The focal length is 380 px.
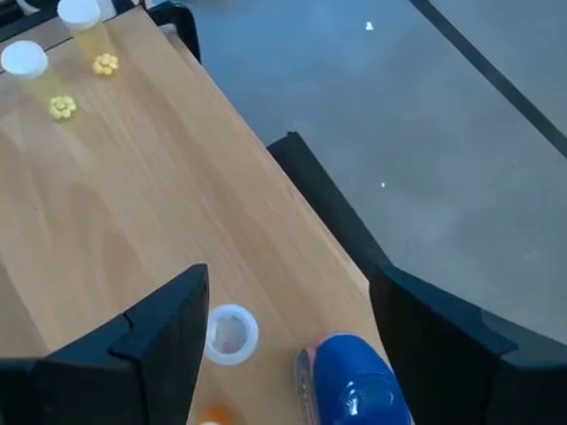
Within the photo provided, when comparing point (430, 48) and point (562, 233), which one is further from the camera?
point (430, 48)

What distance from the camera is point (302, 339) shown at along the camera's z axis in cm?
26.1

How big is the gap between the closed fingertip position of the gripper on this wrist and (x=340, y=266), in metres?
0.17

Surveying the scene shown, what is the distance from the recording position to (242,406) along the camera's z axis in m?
0.24

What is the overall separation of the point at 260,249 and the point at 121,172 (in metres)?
0.12

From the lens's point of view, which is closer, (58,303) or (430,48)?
(58,303)

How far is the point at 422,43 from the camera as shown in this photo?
1.68m

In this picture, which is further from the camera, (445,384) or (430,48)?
(430,48)

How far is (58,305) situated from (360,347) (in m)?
0.20

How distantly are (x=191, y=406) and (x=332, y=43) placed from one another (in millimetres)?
1630

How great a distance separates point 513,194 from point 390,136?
510mm

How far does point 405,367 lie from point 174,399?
0.168 feet

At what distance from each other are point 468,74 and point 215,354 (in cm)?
179.1

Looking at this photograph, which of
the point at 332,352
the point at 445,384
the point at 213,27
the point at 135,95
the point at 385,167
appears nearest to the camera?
the point at 445,384

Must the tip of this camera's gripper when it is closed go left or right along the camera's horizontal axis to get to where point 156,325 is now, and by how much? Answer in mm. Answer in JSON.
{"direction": "left", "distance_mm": 26}

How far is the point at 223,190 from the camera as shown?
0.939 feet

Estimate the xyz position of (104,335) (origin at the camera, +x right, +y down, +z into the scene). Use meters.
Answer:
(-0.031, 0.021, 0.063)

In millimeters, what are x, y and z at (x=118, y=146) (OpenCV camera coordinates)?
(-127, -51, 286)

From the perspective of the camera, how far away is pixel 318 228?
29.0cm

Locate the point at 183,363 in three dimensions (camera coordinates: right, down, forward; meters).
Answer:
(-0.021, 0.032, 0.079)

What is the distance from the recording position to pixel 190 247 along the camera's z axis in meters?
0.27

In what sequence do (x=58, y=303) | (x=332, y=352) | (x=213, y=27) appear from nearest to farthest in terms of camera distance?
(x=332, y=352), (x=58, y=303), (x=213, y=27)

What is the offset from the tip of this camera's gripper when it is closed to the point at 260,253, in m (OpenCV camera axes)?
(-0.020, 0.011, 0.166)

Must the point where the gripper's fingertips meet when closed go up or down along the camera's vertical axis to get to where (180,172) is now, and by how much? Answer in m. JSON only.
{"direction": "up", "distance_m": 0.049}

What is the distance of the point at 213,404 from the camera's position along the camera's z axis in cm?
24.4

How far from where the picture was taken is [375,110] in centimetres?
153.3

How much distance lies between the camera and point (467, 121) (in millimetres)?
1576
